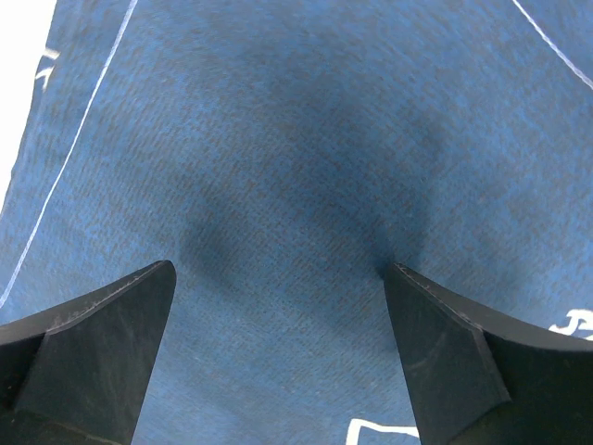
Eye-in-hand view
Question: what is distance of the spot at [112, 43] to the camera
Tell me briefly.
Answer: Maybe 12.7 cm.

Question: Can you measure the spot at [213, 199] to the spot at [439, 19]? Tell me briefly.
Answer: About 10.1 cm apart.

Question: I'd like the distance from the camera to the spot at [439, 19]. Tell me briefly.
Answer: Approximately 11.2 cm.

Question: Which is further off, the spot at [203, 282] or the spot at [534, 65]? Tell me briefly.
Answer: Farther: the spot at [203, 282]

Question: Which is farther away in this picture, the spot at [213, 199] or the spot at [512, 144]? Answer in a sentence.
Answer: The spot at [213, 199] is further.

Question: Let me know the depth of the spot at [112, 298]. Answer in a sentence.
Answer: That's 10.1 cm.

